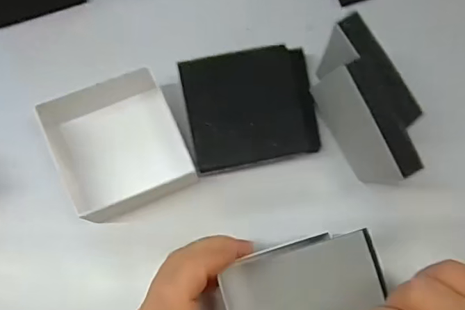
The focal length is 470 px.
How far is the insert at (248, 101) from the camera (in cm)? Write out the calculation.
Endpoints: (188, 122), (313, 97)
Real size: about 7.7 cm
Size in the image = sqrt((313 - 188)^2 + (122 - 97)^2) = 127 px
Depth = focal length * real size / size in the image = 470 * 7.7 / 127 = 28.5 cm
